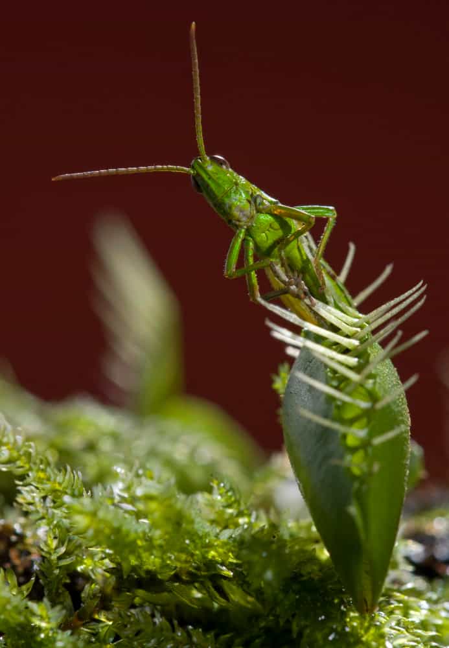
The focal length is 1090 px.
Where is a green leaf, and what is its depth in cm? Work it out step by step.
Location: (350, 473)
Opposite edges: (306, 348), (372, 609)
Size in the image = sqrt((372 - 306)**2 + (609 - 348)**2) = 269 px
Real size ~ 2.1 cm
Distance = focal length * real size / size in the image = 1090 * 2.1 / 269 = 8.5 cm
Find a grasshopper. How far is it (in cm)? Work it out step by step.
Location: (258, 225)
Opposite edges: (190, 28), (330, 302)
Size in the image = sqrt((330 - 190)**2 + (302 - 28)**2) = 308 px
Real size ~ 2.8 cm
Distance = focal length * real size / size in the image = 1090 * 2.8 / 308 = 9.9 cm
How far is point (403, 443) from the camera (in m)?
0.089
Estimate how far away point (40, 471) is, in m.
0.094
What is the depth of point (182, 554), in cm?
9.2
